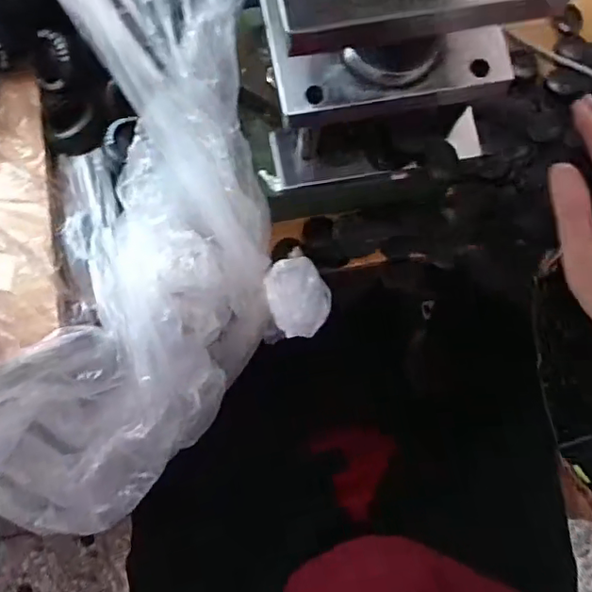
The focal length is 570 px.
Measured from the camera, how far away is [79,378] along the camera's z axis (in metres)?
0.41

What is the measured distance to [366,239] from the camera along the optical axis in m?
0.47

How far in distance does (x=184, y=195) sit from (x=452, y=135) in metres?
0.20

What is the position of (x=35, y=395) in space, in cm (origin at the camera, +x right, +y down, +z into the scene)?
(-18.4, 7.0, 40.1)

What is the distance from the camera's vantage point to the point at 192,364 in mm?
425

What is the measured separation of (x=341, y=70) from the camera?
334 millimetres

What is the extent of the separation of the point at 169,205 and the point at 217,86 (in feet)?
0.29

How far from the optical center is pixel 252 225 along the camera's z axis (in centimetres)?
40.6

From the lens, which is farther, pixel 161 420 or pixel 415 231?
pixel 415 231

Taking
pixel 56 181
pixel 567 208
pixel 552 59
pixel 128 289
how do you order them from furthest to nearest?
pixel 552 59 > pixel 56 181 > pixel 128 289 > pixel 567 208

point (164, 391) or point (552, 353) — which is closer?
point (164, 391)

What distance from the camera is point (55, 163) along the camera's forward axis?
0.45m

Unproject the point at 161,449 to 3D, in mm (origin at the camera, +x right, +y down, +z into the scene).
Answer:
(-102, 117, 432)

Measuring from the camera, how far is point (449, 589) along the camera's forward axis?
19.15 inches

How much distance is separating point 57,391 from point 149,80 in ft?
0.74

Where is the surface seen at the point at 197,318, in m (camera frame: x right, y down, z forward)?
(-0.074, 0.017, 0.426)

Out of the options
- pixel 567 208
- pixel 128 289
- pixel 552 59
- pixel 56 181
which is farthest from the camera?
pixel 552 59

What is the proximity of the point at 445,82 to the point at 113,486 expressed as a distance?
369 mm

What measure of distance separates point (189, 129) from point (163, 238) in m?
0.07

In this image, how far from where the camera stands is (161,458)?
0.43m

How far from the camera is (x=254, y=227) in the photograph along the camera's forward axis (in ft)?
1.34

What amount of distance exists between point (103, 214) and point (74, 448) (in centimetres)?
17.7

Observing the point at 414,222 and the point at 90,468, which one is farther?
the point at 414,222
